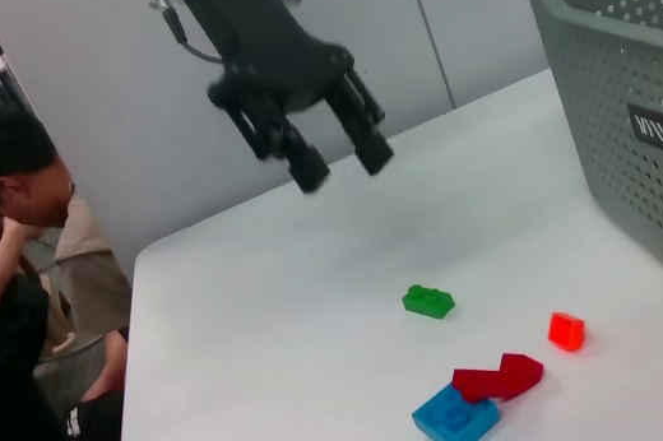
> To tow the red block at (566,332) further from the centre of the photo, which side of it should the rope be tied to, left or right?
Right.
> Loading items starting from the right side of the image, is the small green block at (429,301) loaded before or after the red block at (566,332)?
After.
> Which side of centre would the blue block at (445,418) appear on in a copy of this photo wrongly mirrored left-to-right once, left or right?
Left.
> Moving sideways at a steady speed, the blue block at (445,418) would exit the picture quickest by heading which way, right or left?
Right.
